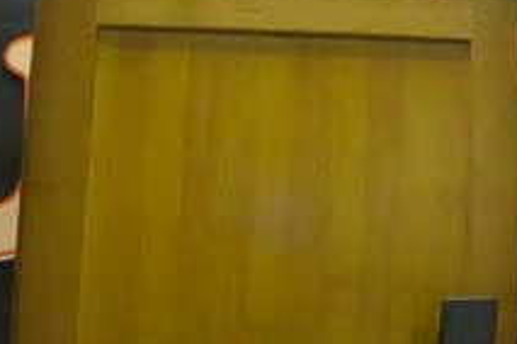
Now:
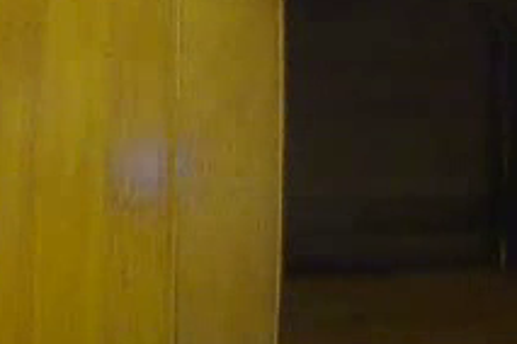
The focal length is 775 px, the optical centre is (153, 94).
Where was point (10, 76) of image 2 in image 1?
[386, 144]
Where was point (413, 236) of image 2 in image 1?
out of view
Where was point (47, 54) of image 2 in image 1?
[405, 132]
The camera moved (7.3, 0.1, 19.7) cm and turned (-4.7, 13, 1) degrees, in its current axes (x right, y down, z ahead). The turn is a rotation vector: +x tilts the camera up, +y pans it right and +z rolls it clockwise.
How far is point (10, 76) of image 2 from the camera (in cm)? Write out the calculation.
Same point in image 1: (386, 144)
Lens distortion: too large to triangulate
Depth ≈ 22.6 cm
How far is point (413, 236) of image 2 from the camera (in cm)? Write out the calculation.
Same point in image 1: out of view, so can't triangulate
Depth ≈ 59.7 cm
